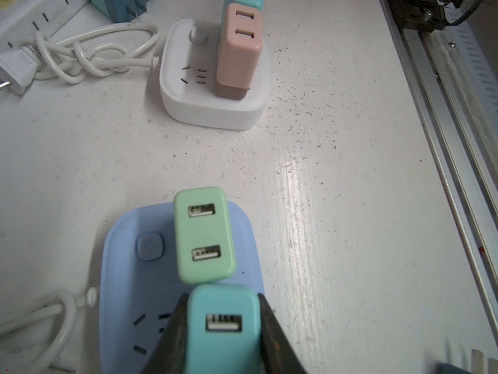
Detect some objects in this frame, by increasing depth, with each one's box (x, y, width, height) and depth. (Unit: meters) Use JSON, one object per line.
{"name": "green usb charger", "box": [174, 187, 62, 97], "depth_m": 0.092}
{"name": "blue power strip", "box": [99, 202, 165, 172], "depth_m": 0.124}
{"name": "pink usb charger", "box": [215, 3, 48, 97], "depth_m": 0.135}
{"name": "white square power strip", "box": [159, 19, 111, 111], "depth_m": 0.181}

